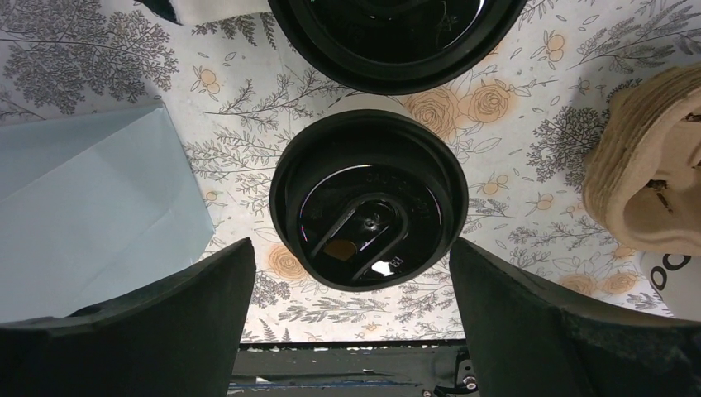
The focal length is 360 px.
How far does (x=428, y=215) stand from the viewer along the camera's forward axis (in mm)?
149

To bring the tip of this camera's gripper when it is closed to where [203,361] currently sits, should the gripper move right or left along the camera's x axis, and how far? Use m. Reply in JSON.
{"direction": "left", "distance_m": 0.041}

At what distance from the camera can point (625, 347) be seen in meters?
0.053

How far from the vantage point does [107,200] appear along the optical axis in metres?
0.189

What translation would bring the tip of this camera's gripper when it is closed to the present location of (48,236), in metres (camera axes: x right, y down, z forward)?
(-0.132, -0.004, 0.005)

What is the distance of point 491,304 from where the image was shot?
10.4cm

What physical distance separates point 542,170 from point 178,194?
0.271 meters

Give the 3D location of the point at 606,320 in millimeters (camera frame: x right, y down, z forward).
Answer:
(45, 21, 64)

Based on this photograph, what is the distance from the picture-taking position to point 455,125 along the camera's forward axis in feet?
0.836

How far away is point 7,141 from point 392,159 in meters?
0.251

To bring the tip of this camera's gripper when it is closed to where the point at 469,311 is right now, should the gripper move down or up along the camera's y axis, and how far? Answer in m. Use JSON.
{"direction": "down", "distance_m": 0.020}

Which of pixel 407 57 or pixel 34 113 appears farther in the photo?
pixel 34 113

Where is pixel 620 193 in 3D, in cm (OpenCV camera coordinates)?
(15.0, -0.5, 19.9)

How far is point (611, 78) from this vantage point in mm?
236

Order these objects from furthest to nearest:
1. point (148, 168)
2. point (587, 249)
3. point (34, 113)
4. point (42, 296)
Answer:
point (587, 249)
point (34, 113)
point (148, 168)
point (42, 296)

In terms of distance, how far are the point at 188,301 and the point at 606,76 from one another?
27.8cm

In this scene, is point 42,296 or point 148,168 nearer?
point 42,296

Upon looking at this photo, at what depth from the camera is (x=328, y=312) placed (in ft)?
1.156

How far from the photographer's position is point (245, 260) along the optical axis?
0.137 metres

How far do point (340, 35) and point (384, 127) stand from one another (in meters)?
0.039

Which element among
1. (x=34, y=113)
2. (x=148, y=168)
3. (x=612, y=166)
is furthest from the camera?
(x=34, y=113)

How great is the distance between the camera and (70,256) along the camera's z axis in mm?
164

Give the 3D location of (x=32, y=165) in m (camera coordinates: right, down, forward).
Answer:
(-0.154, -0.018, 0.169)

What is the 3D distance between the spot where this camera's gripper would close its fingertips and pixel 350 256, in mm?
15

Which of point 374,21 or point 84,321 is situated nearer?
point 84,321

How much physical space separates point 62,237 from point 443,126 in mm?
229

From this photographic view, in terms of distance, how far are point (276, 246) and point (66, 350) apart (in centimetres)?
26.2
